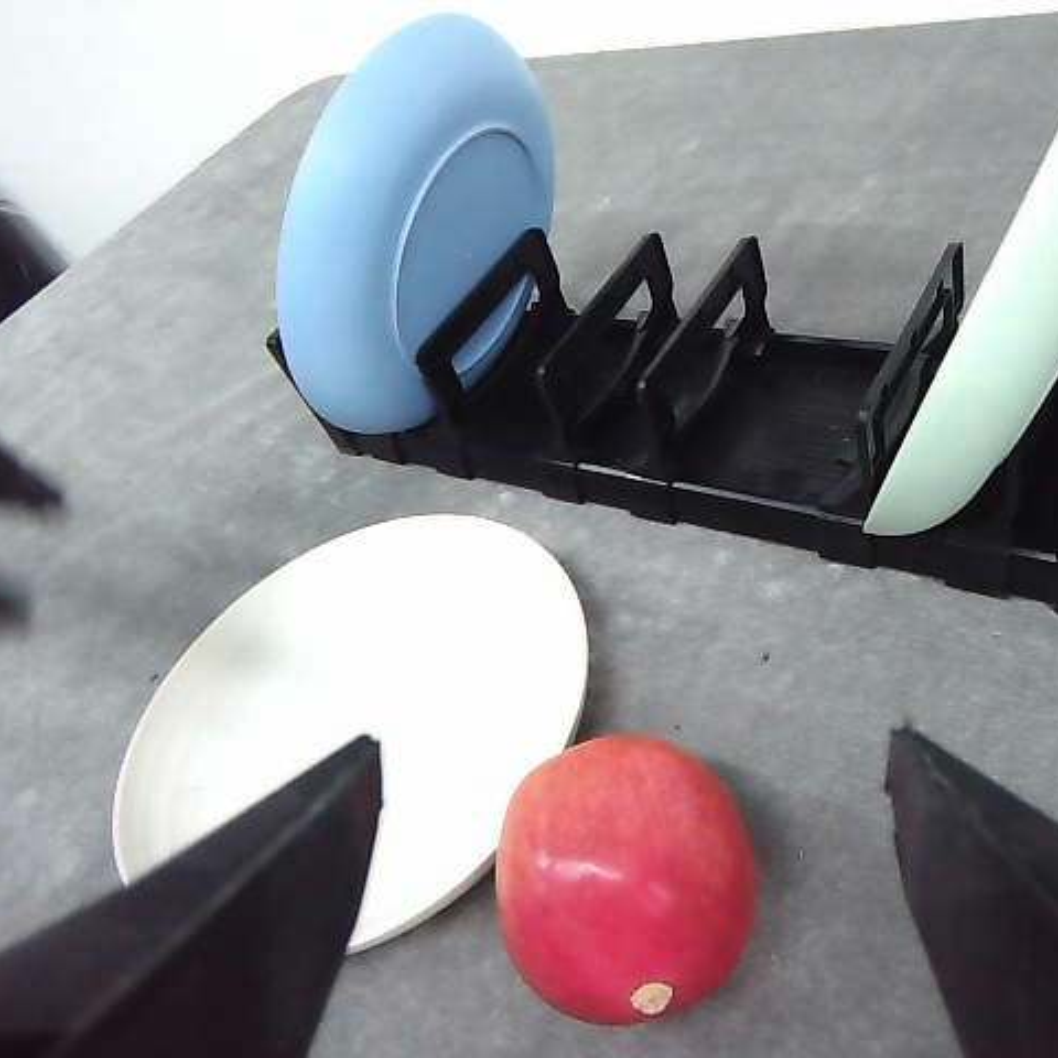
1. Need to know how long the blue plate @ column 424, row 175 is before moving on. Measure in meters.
0.172 m end to end.
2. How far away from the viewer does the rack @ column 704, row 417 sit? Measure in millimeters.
Estimated at 450 mm.
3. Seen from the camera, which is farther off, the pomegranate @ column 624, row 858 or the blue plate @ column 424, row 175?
The blue plate is more distant.
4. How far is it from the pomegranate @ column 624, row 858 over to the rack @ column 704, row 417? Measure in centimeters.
Around 23.2 cm.
